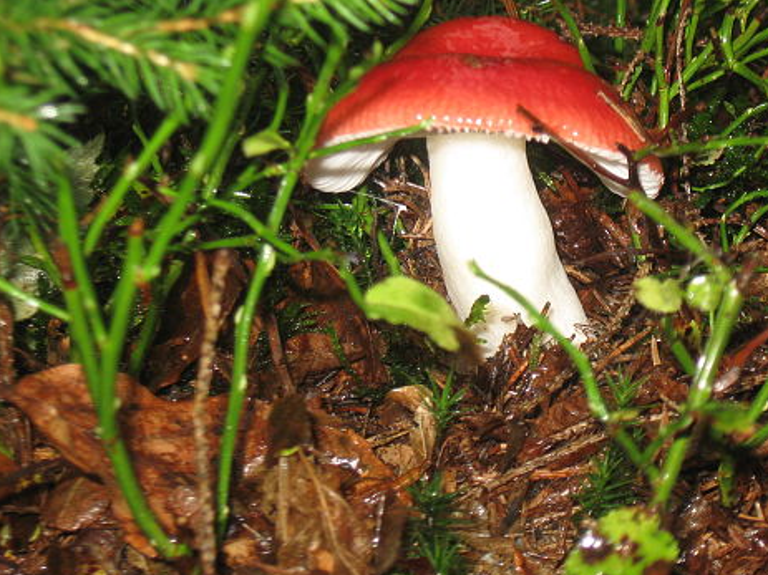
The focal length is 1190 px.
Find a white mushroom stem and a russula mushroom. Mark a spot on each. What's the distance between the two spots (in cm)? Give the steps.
White mushroom stem: pixel (496, 234), depth ≈ 26.5 cm
Russula mushroom: pixel (490, 153), depth ≈ 26.1 cm
Offset across the image ≈ 1.8 cm
Depth offset = 26.5 − 26.1 = 0.4 cm
Distance = √(offset across the image² + depth offset²) = √(1.8² + 0.4²) = 1.8 cm
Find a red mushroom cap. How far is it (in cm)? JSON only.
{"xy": [485, 100], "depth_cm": 22.8}
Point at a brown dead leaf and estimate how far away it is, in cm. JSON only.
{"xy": [141, 438], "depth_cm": 23.6}
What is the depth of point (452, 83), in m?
0.23
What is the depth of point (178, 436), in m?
0.24
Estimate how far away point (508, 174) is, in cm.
26.4
